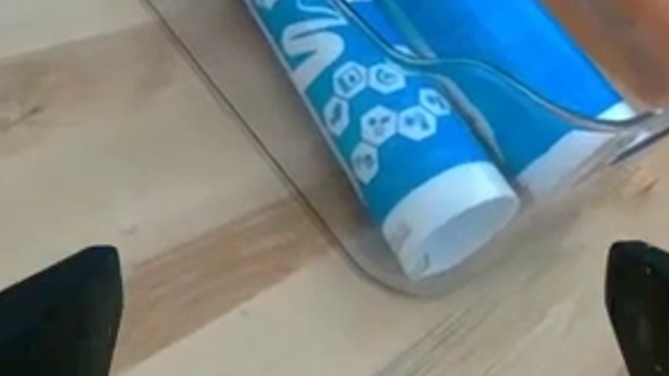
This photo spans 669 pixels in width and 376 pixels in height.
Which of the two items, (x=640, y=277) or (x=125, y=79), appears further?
(x=125, y=79)

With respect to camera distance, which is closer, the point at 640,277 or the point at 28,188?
the point at 640,277

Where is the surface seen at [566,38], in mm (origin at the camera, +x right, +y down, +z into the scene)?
(88, -57, 286)

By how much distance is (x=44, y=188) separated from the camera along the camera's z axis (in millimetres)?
258

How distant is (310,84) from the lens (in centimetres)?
29.1

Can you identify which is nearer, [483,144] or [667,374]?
[667,374]

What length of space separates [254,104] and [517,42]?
0.370 feet

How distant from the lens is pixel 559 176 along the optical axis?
0.867ft

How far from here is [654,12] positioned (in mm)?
400

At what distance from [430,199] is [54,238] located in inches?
5.01

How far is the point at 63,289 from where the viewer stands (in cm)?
8.8

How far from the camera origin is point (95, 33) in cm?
31.5

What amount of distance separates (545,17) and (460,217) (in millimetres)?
89

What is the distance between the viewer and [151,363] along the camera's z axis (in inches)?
9.19

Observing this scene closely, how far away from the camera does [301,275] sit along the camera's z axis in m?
0.274

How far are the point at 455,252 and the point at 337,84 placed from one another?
0.076m

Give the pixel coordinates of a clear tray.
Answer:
(252, 125)

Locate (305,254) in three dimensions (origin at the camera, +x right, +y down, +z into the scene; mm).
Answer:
(-11, 25, 281)
